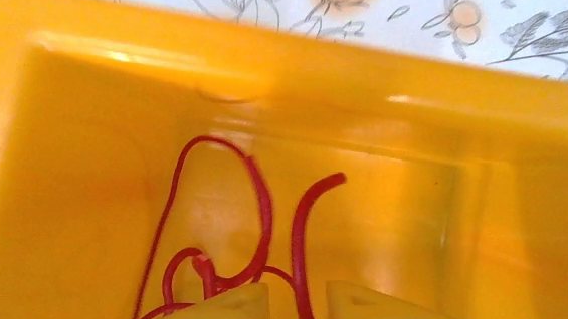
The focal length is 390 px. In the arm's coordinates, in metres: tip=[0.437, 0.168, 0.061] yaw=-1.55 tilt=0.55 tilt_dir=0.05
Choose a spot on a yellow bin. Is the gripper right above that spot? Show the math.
Yellow bin: at (491, 122)
Where the gripper would land: (298, 271)
Offset right in the image ~ 0.036 m
Offset up in the image ~ 0.036 m
Image right, in the arm's axes = (cos(yaw), sin(yaw)) = (cos(-1.55), sin(-1.55)) = (0.021, -1.000)
Image up, in the arm's axes = (-sin(yaw), cos(yaw)) = (1.000, 0.021)
Move = offset right * image right + offset up * image up = 0.036 * (0.021, -1.000) + 0.036 * (1.000, 0.021) = (0.037, -0.035) m
Target = tip + move = (0.437, 0.168) + (0.037, -0.035) = (0.474, 0.133) m
Length of the move = sqrt(0.037**2 + (-0.035)**2) = 0.051 m
Lined up (within 0.02 m)? 0.051 >= 0.02, so no
